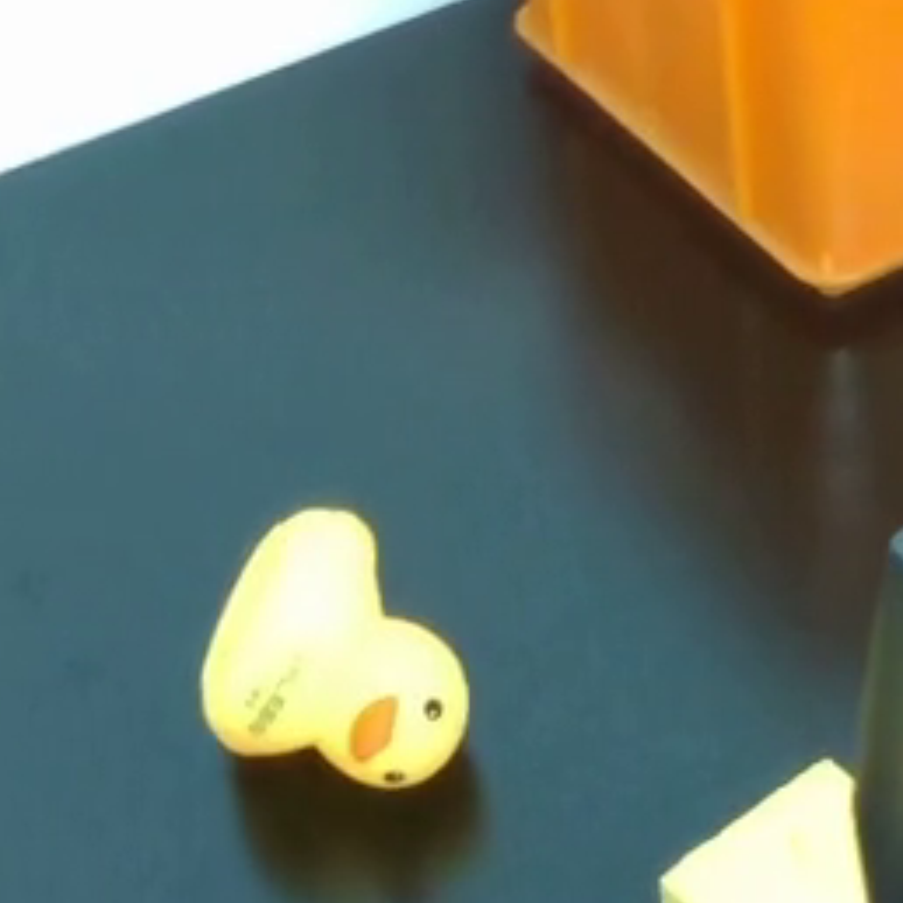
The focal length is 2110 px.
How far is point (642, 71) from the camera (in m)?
0.521
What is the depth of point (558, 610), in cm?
42.5
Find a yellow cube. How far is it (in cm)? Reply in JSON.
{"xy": [796, 894], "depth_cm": 32.2}
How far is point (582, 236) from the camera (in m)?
0.519
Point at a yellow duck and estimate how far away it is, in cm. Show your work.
Pixel: (330, 656)
Edges: (221, 616), (463, 673)
Size in the image = √((463 − 221)² + (673 − 616)²) = 249 px
Actual size ≈ 4.6 cm
Distance = focal length × actual size ÷ size in the image = 2110 × 4.6 ÷ 249 = 39.0 cm
